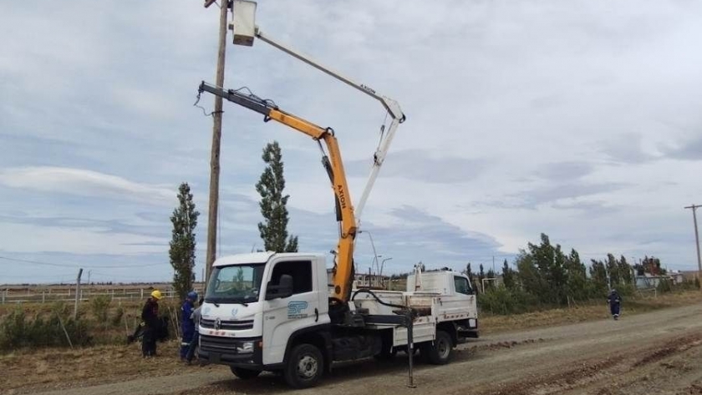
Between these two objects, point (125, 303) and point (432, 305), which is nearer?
point (432, 305)

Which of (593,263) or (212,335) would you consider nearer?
(212,335)

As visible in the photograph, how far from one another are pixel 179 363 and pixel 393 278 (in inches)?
683

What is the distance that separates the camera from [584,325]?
24.8m

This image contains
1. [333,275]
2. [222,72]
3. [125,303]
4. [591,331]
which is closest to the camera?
[333,275]

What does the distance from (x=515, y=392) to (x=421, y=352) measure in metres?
4.21

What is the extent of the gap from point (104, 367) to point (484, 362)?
900 centimetres

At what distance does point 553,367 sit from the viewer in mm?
12617

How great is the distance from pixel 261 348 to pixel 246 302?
2.81 feet

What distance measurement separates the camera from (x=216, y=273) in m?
11.2

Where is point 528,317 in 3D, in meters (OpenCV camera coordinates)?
(8.70, 5.90, 28.14)

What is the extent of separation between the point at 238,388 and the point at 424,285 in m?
8.40

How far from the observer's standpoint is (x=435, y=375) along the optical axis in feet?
39.9

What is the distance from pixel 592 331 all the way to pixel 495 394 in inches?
538

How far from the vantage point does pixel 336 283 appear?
12.4 m

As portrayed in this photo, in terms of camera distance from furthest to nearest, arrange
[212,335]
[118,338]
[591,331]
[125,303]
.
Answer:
1. [125,303]
2. [591,331]
3. [118,338]
4. [212,335]

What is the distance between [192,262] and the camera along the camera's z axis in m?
20.4

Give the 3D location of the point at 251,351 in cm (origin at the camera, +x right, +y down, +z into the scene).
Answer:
(-174, 268, 1001)

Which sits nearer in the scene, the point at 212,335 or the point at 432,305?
the point at 212,335

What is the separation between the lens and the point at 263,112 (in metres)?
13.6

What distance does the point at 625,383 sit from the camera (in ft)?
34.6

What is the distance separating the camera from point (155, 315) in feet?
48.8

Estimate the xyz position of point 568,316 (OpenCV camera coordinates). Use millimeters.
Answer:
(10907, 5988, 28781)
